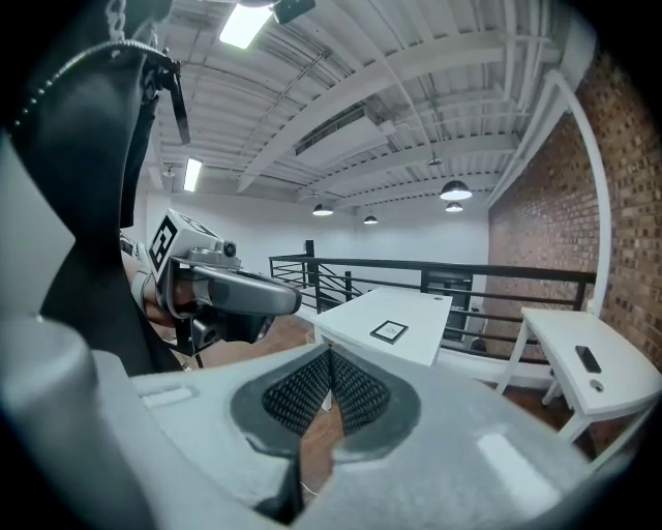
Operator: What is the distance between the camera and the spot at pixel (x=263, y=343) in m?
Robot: ~1.74 m
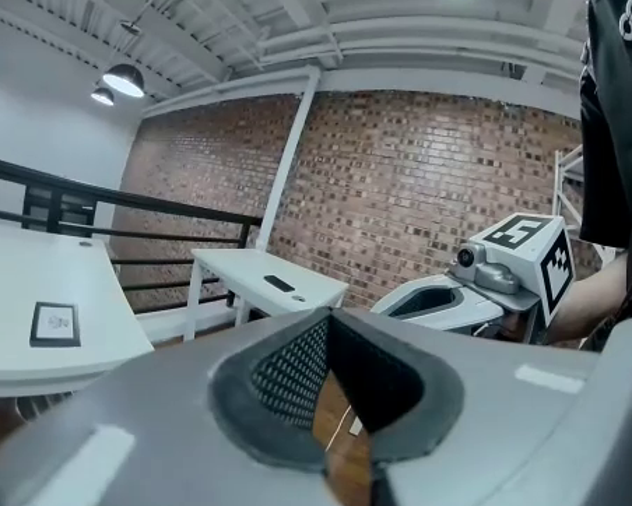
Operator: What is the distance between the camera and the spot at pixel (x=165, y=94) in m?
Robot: ~3.00 m
